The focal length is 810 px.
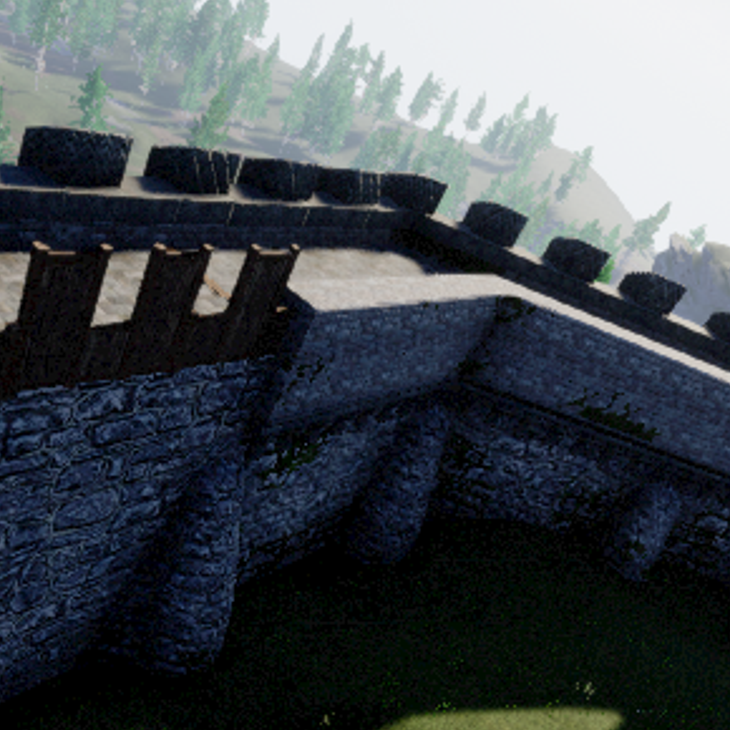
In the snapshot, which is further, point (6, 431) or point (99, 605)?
point (99, 605)

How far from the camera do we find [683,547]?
27139mm

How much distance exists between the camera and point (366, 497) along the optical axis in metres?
23.3

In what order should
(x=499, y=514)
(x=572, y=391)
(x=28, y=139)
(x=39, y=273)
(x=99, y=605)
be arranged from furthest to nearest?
(x=499, y=514) > (x=572, y=391) > (x=99, y=605) > (x=28, y=139) > (x=39, y=273)

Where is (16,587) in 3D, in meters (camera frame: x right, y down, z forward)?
(-6.12, 3.90, 13.39)

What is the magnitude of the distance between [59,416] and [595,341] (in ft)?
49.5

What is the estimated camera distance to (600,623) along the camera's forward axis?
2290 cm

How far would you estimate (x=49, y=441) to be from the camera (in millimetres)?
12009

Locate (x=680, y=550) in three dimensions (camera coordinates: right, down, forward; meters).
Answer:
(10.68, 6.37, 27.18)

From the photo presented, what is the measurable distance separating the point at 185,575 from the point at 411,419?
8630mm

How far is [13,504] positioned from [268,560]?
992 centimetres

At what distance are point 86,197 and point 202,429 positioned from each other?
4548 millimetres

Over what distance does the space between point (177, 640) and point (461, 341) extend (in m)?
10.1

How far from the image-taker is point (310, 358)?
15627 millimetres

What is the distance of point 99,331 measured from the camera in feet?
37.7

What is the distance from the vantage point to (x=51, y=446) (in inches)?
477

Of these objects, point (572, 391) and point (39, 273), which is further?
point (572, 391)

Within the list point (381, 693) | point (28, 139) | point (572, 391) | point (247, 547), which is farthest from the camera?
point (572, 391)

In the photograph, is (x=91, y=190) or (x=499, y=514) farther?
(x=499, y=514)

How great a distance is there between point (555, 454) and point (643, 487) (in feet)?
10.9

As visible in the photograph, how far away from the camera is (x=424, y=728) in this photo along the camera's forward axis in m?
17.2

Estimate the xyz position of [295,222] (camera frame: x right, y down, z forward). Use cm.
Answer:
(-171, -327, 1999)

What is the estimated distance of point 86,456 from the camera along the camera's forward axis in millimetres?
12893
